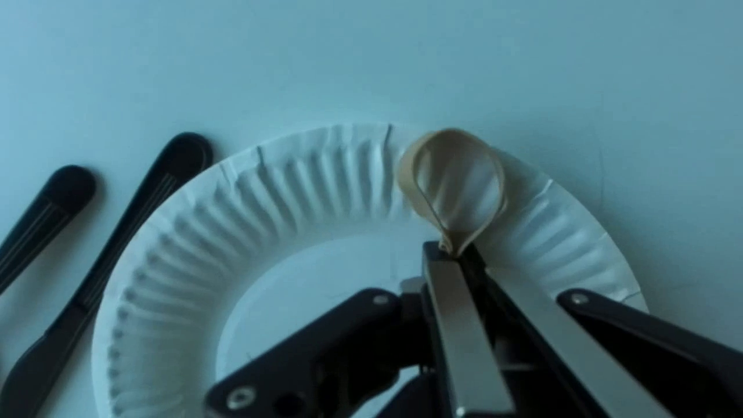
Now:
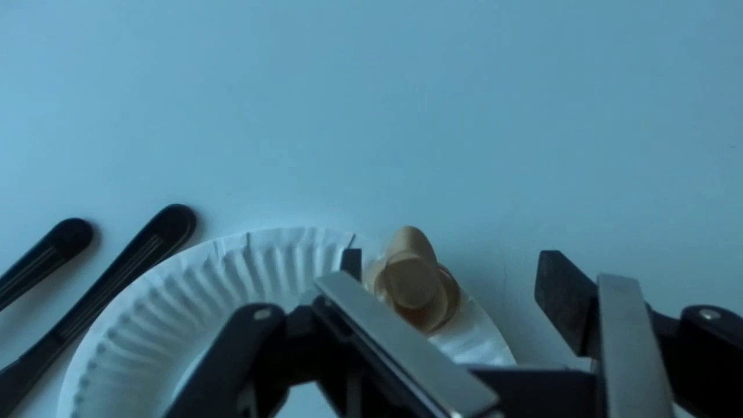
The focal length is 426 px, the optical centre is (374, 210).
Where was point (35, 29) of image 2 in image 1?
out of view
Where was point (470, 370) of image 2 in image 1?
on the gripper
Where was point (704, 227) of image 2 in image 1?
out of view
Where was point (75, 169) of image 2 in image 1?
[58, 106]
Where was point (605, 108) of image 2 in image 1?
out of view
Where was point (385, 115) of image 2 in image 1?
out of view
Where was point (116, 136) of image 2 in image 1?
[98, 56]
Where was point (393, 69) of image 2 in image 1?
out of view
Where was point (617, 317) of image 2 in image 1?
on the gripper
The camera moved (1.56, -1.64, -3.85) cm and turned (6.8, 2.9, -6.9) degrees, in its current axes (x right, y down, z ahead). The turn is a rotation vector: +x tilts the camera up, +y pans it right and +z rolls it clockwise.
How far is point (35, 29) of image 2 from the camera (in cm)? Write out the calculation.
Same point in image 1: out of view, so can't triangulate
Estimated depth ≈ 19.5 cm
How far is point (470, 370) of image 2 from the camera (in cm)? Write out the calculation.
Same point in image 1: it moves with the camera, so can't triangulate
Estimated depth ≈ 9.2 cm
